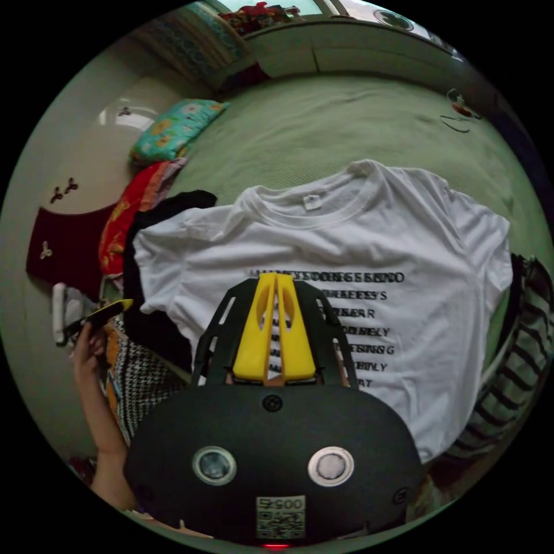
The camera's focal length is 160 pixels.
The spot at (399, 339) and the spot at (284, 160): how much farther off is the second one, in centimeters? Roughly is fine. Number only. 13
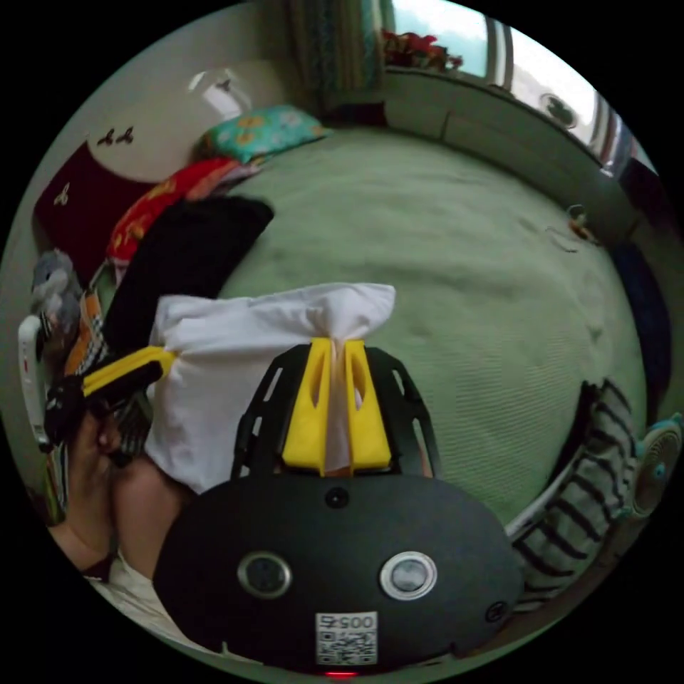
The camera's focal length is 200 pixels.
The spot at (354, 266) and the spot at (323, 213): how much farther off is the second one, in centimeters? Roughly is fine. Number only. 6
